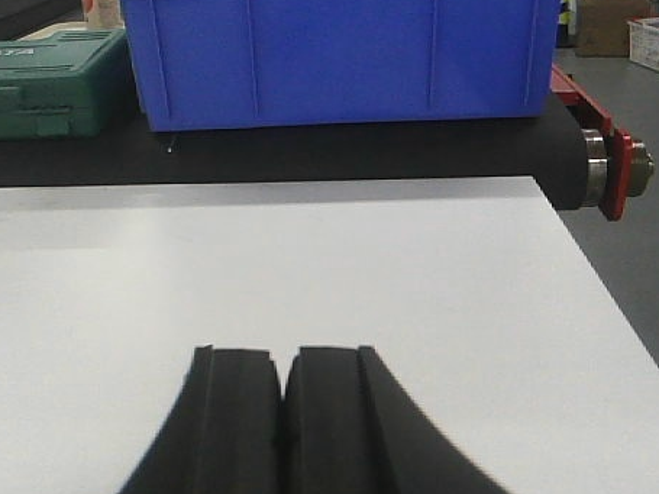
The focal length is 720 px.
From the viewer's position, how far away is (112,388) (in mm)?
465

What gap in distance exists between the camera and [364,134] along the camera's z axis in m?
0.79

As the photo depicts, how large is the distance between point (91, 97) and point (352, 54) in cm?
29.3

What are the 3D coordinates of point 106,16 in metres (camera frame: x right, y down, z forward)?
(-0.386, -0.399, 1.205)

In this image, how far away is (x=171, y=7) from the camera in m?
0.73

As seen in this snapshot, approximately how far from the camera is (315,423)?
0.10 meters

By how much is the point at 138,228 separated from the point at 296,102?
228mm

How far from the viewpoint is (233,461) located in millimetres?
88

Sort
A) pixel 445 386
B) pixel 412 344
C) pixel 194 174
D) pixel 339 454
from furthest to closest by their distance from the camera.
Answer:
1. pixel 194 174
2. pixel 412 344
3. pixel 445 386
4. pixel 339 454

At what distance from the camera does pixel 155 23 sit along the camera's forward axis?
0.74 m

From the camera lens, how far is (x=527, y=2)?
729 mm

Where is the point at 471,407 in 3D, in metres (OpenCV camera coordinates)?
(0.084, 0.096, 0.442)

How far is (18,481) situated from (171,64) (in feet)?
1.60

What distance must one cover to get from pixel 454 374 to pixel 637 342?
0.12m

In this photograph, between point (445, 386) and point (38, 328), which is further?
point (38, 328)

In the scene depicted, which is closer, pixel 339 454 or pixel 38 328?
pixel 339 454

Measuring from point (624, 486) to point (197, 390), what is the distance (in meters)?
0.34

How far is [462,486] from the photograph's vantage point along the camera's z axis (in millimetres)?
84

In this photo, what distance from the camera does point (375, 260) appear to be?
0.61 meters

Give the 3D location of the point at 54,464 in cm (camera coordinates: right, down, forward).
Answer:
(-15.6, 12.3, 40.7)

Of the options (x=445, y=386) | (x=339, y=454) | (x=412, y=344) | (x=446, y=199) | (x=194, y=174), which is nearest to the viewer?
(x=339, y=454)

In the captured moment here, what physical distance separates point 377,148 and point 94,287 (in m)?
0.34

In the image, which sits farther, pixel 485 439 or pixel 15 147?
pixel 15 147
